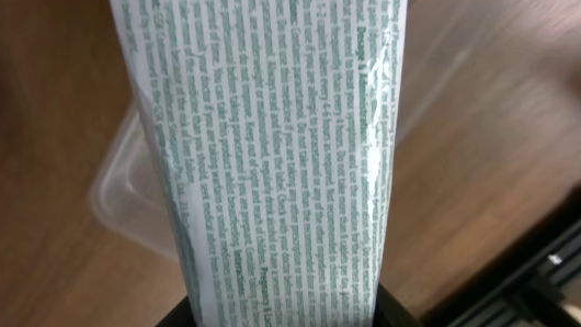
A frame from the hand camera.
> How far away does the spot at pixel (278, 216) sit from the point where this was shot? [millimeters]
Somewhere near 64 mm.
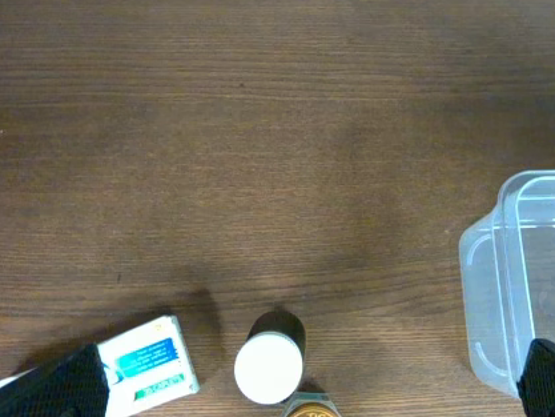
> How far away does the spot at pixel (329, 339) sit from the point where this was shot? [millimeters]
Somewhere near 297 mm.
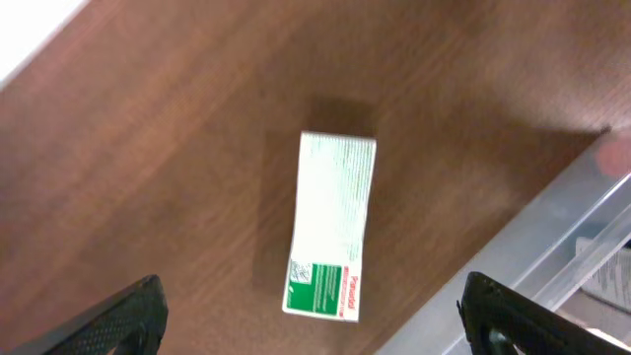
> How far away does the spot at pixel (569, 76) sit from the point where this was shot? [millimeters]
Somewhere near 234 mm.
